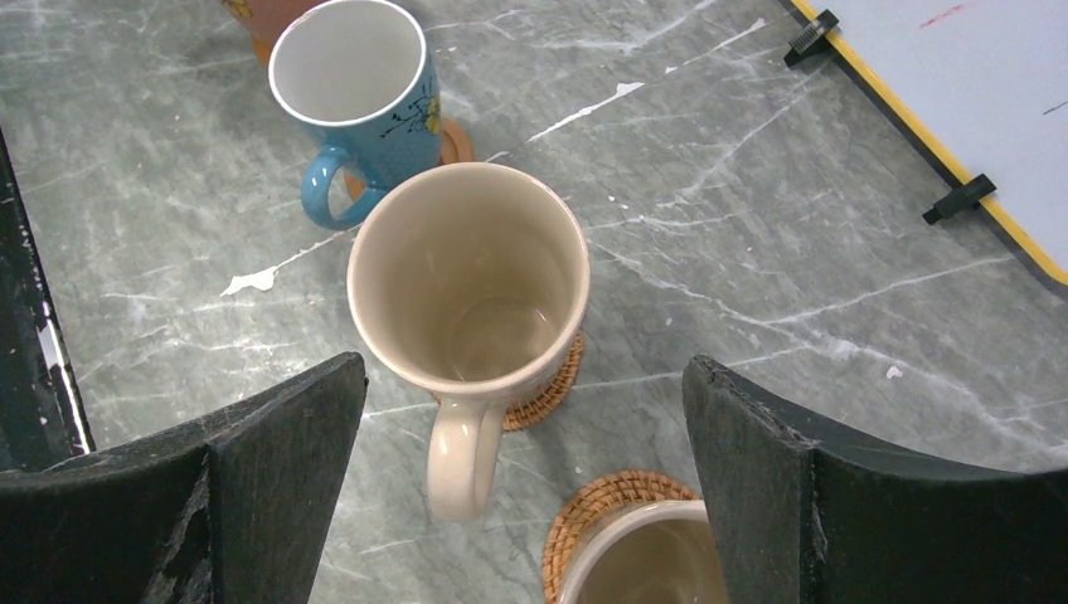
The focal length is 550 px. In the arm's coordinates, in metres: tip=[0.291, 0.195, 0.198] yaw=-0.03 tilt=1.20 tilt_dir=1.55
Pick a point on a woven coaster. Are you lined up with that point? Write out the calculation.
Woven coaster: pixel (532, 412)
Spot straight below the gripper: (541, 433)
Error right in the picture ≈ -0.006 m
Error up in the picture ≈ 0.013 m
Picture right, in the arm's axes = (cos(yaw), sin(yaw)) = (cos(-0.03), sin(-0.03)) = (1.000, -0.030)
Picture up, in the arm's axes = (-sin(yaw), cos(yaw)) = (0.030, 1.000)
Move = error right · picture right + error up · picture up = -0.006 · (1.000, -0.030) + 0.013 · (0.030, 1.000) = (-0.006, 0.013) m
New position = tip + move = (0.291, 0.195) + (-0.006, 0.013) = (0.285, 0.208) m
Distance to move = √((-0.006)² + 0.013²) = 0.014 m
Lined up (within 0.02 m)? 0.014 < 0.02, so yes
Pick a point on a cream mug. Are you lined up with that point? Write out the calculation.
Cream mug: pixel (469, 261)
Spot straight below the gripper: (541, 433)
Error right in the picture ≈ -0.035 m
Error up in the picture ≈ 0.078 m
Picture right, in the arm's axes = (cos(yaw), sin(yaw)) = (cos(-0.03), sin(-0.03)) = (1.000, -0.030)
Picture up, in the arm's axes = (-sin(yaw), cos(yaw)) = (0.030, 1.000)
Move = error right · picture right + error up · picture up = -0.035 · (1.000, -0.030) + 0.078 · (0.030, 1.000) = (-0.033, 0.079) m
New position = tip + move = (0.291, 0.195) + (-0.033, 0.079) = (0.258, 0.274) m
Distance to move = √((-0.033)² + 0.079²) = 0.086 m
Lined up (within 0.02 m)? 0.086 ≥ 0.02, so no
